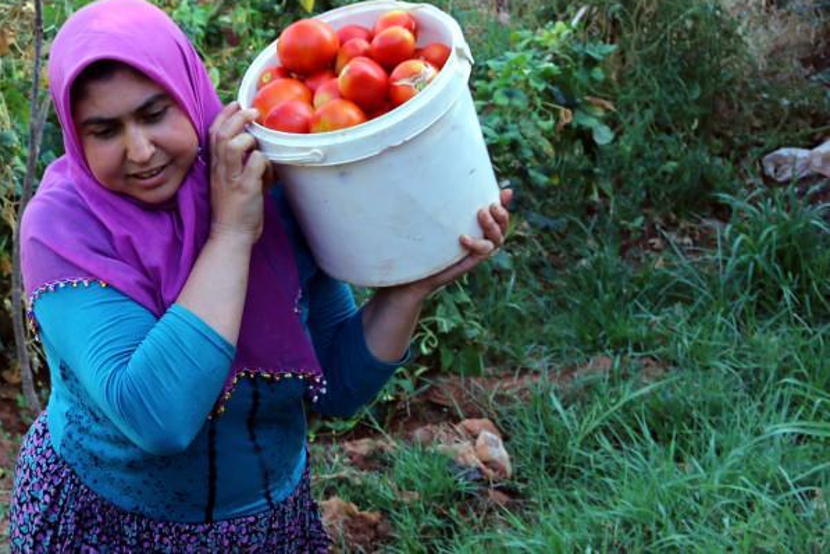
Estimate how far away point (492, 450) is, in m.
2.896
